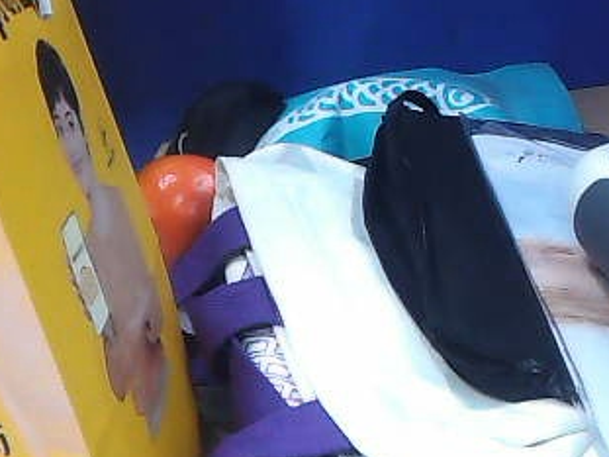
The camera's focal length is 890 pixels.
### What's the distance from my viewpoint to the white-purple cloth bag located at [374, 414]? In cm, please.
~32.2 centimeters.

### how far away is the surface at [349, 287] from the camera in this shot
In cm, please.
~39.5 centimeters.

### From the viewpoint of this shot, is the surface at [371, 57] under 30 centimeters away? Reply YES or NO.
NO.

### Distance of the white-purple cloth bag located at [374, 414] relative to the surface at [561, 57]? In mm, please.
~474 millimeters.

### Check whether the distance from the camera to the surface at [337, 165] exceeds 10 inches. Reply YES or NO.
YES.

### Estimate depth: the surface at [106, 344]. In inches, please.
~11.1 inches.

